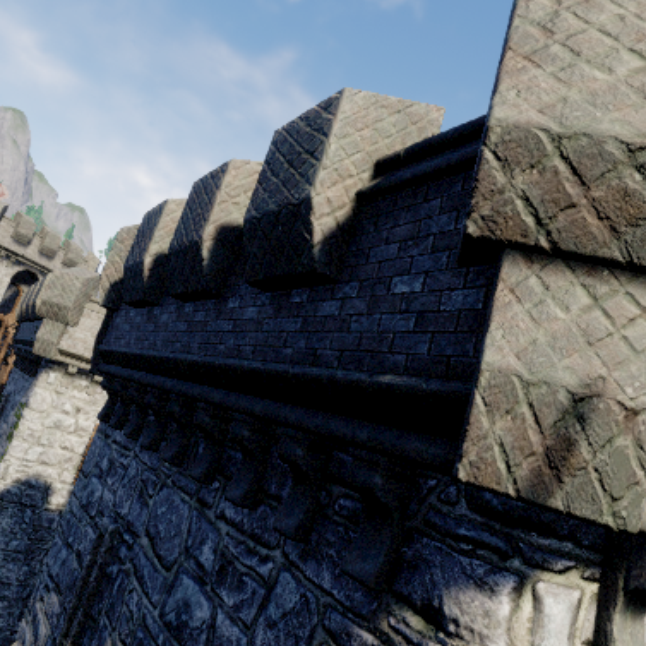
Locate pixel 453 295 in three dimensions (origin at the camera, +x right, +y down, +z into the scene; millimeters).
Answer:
(846, -202, 3696)

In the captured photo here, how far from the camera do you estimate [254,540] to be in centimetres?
539

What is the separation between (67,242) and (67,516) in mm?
40337

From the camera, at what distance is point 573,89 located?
3.07 meters

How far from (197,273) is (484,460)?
473 centimetres

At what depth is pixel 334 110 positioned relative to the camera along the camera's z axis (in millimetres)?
4937

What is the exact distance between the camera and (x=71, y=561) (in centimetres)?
936

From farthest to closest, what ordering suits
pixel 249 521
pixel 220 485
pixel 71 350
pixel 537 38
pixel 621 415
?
1. pixel 71 350
2. pixel 220 485
3. pixel 249 521
4. pixel 537 38
5. pixel 621 415

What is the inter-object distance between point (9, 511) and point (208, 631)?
17.1 metres

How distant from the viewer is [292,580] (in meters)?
4.78

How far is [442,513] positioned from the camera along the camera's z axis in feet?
12.5

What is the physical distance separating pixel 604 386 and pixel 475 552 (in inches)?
52.2

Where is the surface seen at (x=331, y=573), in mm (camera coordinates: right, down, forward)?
(43, 1883, 4440)

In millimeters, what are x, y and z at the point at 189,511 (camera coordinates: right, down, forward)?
(-1604, 2184, 6634)

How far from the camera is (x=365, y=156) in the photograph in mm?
5062

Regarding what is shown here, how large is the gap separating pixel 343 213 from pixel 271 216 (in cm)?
80

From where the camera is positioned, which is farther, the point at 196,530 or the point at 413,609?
the point at 196,530

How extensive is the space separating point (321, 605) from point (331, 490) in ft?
2.70

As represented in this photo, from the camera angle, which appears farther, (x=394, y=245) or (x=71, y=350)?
(x=71, y=350)

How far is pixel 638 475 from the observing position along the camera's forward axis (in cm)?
296

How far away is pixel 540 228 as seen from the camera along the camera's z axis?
3125 millimetres

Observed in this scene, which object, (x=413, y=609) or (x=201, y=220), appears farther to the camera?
(x=201, y=220)

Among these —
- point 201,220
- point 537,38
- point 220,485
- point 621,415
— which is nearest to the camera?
point 621,415
